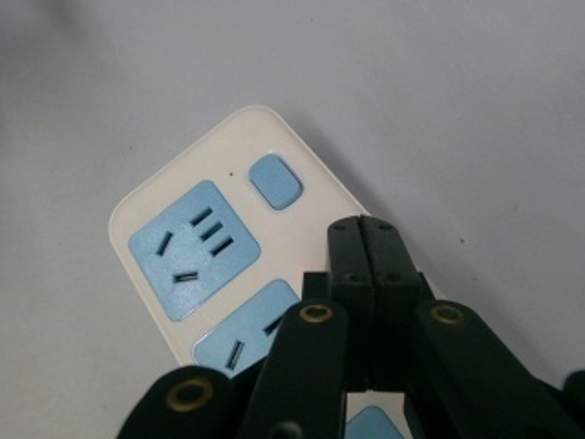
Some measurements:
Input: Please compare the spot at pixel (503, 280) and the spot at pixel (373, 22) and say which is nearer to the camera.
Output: spot at pixel (503, 280)
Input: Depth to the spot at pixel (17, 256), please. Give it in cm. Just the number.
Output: 17.9
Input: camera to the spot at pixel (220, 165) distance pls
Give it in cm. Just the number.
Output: 13.3
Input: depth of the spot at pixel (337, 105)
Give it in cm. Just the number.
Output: 16.3
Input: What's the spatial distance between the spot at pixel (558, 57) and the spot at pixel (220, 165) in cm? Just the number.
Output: 13.5
